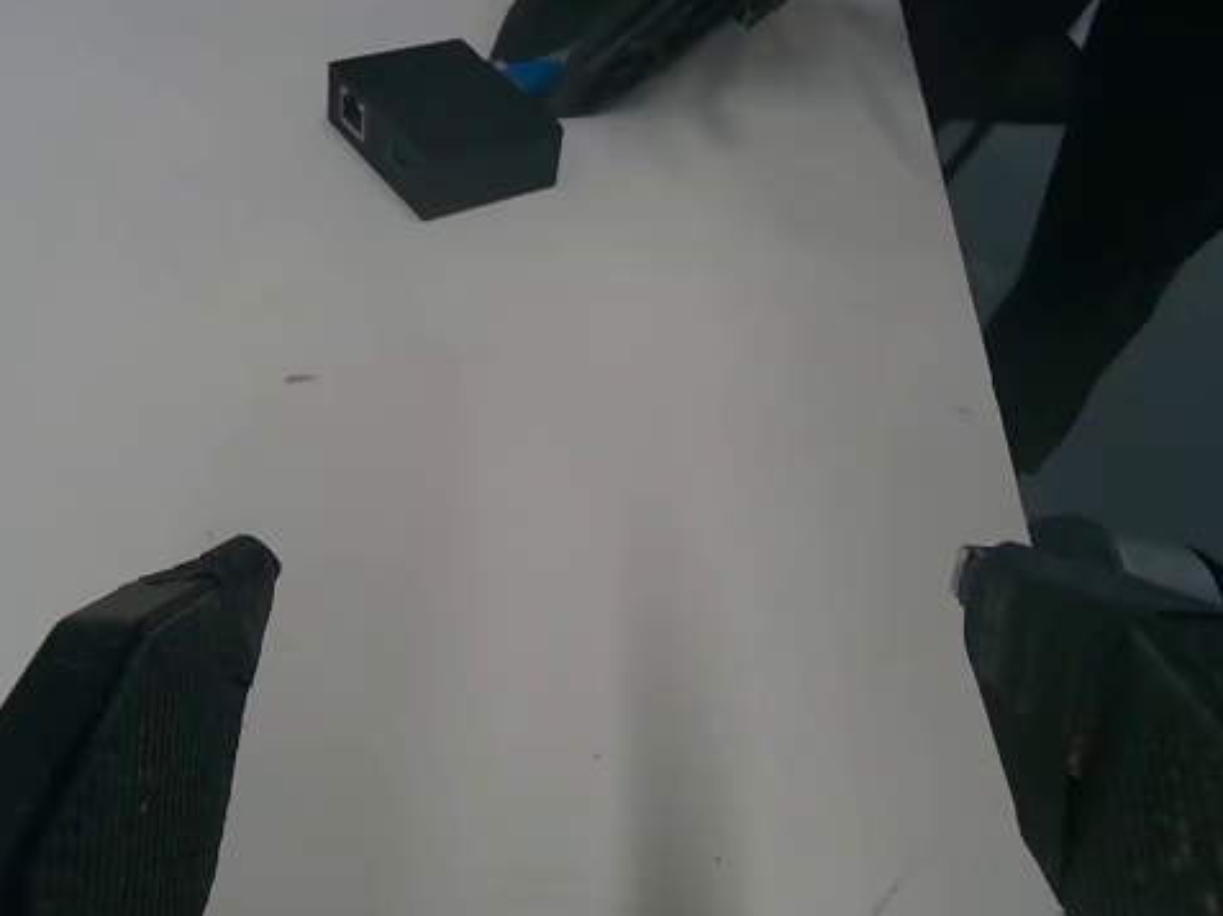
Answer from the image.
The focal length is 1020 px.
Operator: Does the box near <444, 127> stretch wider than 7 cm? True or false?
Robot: False.
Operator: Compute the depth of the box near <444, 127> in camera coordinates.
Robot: 26.2 cm.
